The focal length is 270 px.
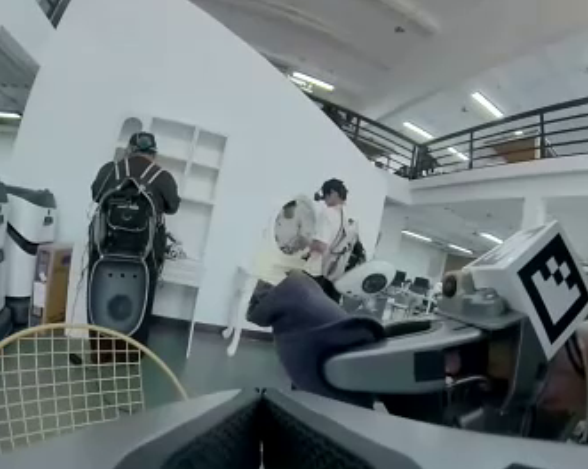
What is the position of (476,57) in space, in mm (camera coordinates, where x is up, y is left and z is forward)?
(2599, -2739, 3277)

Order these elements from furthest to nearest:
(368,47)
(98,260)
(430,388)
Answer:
(368,47), (98,260), (430,388)

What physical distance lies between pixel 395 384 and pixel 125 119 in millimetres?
2293

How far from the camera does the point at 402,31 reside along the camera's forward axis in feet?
11.22

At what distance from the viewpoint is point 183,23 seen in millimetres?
1746

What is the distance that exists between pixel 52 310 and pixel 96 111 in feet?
5.05

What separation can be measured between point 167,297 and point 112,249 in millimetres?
934

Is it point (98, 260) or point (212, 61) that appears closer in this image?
point (98, 260)

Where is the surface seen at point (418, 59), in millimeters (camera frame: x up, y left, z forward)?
(2802, -2044, 3825)

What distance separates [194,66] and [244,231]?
139.9 centimetres

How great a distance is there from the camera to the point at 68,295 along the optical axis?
1443 mm

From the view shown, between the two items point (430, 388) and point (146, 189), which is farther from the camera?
point (146, 189)

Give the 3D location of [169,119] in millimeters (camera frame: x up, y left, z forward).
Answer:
(893, 922, 1835)

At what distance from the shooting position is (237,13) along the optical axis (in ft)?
11.88

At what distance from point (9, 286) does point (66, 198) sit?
2.634ft

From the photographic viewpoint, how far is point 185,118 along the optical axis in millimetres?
1890

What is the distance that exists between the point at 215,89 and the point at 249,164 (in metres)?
0.66

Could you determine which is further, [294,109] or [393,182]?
[393,182]

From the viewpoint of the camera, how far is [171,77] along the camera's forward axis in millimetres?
1811

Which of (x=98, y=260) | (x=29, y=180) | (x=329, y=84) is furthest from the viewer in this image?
(x=329, y=84)

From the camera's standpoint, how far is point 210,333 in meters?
2.19

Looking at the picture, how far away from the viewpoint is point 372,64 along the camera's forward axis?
13.882 ft

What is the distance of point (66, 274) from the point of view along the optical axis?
58.69 inches
